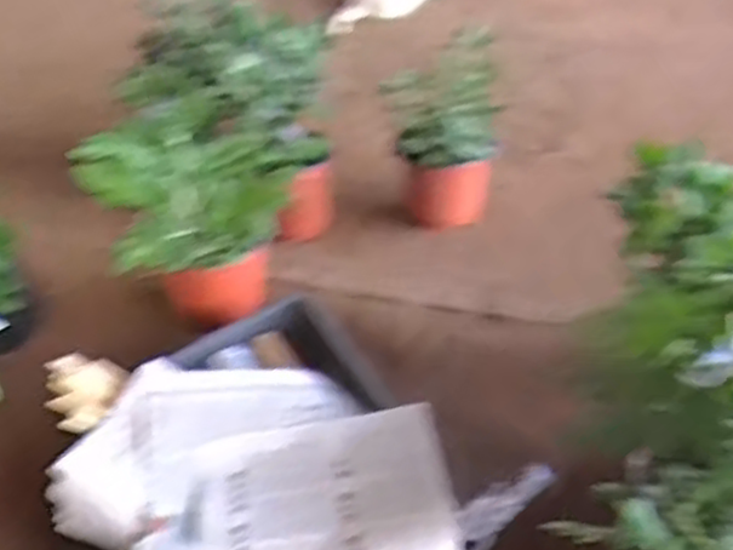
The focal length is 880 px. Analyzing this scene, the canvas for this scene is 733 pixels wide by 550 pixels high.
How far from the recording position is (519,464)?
116.0 centimetres

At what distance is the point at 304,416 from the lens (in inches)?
41.09

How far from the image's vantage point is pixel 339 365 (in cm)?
111.6

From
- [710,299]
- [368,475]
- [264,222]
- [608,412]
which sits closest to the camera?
[710,299]

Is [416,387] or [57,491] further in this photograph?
[416,387]

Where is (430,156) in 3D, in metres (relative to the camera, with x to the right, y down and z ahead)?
(0.102, -0.187, 1.399)

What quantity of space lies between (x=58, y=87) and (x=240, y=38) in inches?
31.84

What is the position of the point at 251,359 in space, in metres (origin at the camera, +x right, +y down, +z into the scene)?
(-0.150, 0.110, 1.151)

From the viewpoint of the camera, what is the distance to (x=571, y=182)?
5.363ft

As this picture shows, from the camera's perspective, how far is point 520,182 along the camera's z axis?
1588 mm

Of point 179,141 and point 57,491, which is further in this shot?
point 179,141

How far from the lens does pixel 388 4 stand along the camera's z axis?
85.70 inches

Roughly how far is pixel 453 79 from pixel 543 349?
1.553ft

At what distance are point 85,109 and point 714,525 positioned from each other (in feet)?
5.684

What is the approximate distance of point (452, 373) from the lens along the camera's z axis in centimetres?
118.2

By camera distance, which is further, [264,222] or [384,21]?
[384,21]

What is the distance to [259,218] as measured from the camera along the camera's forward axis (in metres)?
1.136

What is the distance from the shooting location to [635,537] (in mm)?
677

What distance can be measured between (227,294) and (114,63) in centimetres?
111.8

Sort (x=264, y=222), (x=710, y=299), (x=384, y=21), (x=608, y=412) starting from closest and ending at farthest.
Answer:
1. (x=710, y=299)
2. (x=608, y=412)
3. (x=264, y=222)
4. (x=384, y=21)

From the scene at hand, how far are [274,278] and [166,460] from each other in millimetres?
352

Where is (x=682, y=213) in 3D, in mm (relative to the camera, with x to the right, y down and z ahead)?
(347, -67, 967)

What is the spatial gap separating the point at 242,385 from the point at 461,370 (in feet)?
0.967
